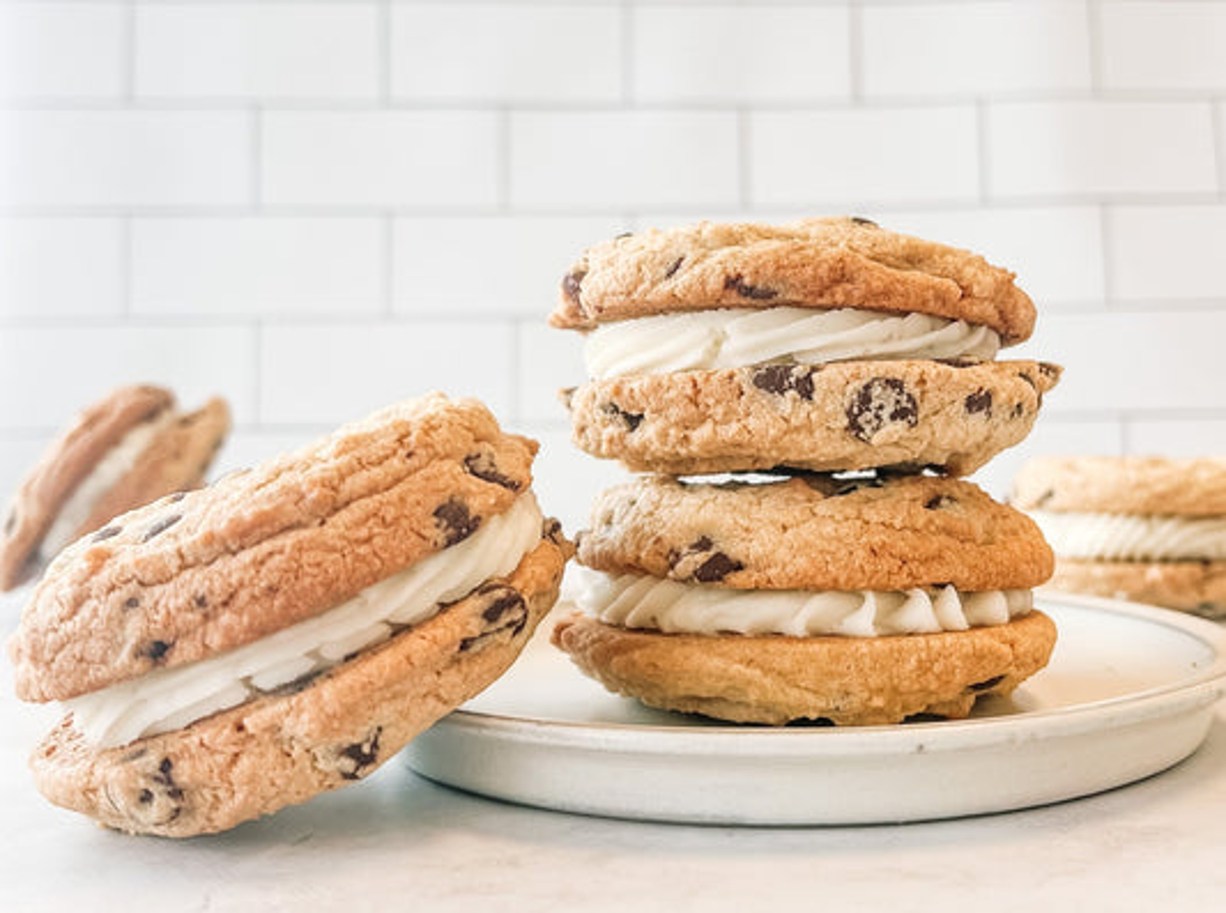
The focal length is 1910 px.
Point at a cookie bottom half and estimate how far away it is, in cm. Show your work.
Location: (302, 720)
Edges: (67, 808), (555, 596)
Size in the image = √((555 - 67)² + (808 - 596)²) = 532 px
Real size ≈ 7.9 cm
Depth = focal length × real size / size in the image = 1910 × 7.9 / 532 = 28.4 cm
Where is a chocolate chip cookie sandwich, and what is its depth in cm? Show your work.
Location: (286, 622)
Edges: (33, 755), (530, 493)
Size in the image = √((530 - 33)² + (755 - 493)²) = 562 px
Real size ≈ 8.4 cm
Depth = focal length × real size / size in the image = 1910 × 8.4 / 562 = 28.5 cm
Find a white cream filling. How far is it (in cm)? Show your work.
Location: (309, 635)
Edges: (88, 737), (539, 534)
Size in the image = √((539 - 88)² + (737 - 534)²) = 495 px
Real size ≈ 7.4 cm
Depth = focal length × real size / size in the image = 1910 × 7.4 / 495 = 28.6 cm
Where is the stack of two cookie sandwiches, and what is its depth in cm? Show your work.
Location: (817, 472)
Edges: (730, 228), (872, 720)
Size in the image = √((872 - 730)² + (720 - 228)²) = 512 px
Real size ≈ 8.7 cm
Depth = focal length × real size / size in the image = 1910 × 8.7 / 512 = 32.5 cm
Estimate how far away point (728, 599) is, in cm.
32.7
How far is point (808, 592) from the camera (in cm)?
32.5
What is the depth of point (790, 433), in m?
0.32
